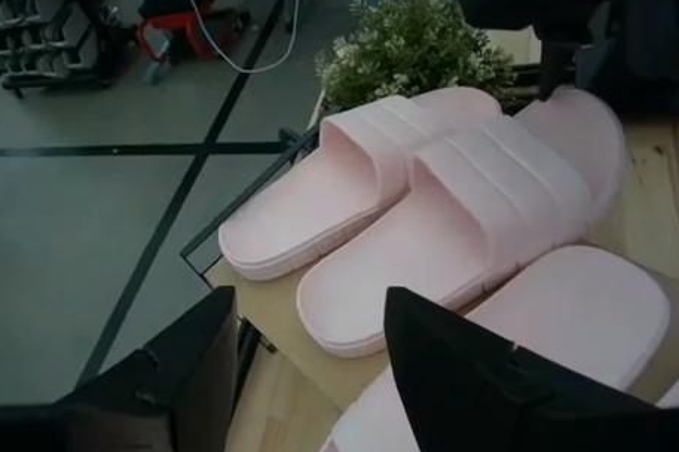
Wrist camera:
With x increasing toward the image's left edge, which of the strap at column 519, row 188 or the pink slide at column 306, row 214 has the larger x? The pink slide.
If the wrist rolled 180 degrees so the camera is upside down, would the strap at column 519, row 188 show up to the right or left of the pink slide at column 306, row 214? Left.
